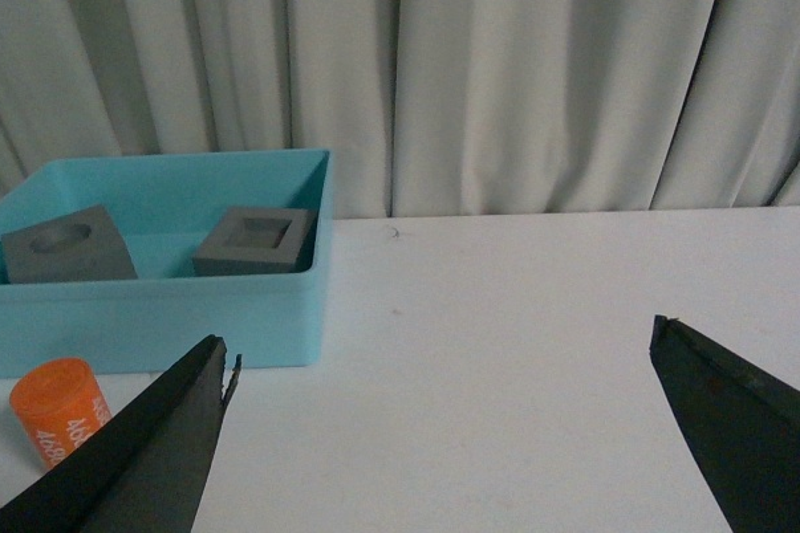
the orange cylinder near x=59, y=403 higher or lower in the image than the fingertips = lower
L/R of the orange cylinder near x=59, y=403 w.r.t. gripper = left
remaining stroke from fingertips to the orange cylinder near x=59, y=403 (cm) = 15
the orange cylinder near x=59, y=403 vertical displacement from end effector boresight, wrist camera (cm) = down by 19
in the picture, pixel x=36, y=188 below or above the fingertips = above
